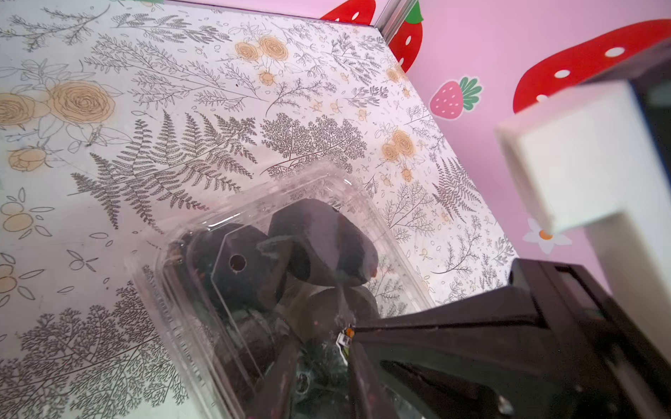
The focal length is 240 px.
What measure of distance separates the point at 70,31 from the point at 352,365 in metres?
0.32

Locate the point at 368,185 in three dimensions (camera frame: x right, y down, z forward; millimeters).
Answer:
(40, -26, 297)

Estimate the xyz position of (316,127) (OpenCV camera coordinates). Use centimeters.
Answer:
(-2.4, -9.3, 29.2)

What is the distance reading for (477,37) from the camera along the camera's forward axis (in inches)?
16.04

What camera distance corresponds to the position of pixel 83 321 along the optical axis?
136 millimetres

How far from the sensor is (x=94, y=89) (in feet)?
0.62

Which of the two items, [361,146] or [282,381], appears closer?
[282,381]

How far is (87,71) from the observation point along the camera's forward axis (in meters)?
0.19

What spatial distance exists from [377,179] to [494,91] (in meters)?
0.27

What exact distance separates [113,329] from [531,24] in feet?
1.86

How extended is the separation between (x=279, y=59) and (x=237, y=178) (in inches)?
6.96

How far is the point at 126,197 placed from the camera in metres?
0.17

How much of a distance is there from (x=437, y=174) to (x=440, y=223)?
0.269ft

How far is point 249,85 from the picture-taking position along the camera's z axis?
0.27m

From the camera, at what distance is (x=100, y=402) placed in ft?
0.42

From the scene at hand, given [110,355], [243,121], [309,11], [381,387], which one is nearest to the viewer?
[381,387]

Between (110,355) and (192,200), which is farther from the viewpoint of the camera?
(192,200)

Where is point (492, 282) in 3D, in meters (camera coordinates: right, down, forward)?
(0.221, 0.098, 0.343)

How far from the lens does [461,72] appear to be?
0.44m

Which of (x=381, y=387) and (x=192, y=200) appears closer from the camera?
(x=381, y=387)

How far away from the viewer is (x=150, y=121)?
201 millimetres

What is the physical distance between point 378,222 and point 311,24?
0.31 m

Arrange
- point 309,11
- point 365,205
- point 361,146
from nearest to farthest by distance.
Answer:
1. point 365,205
2. point 361,146
3. point 309,11
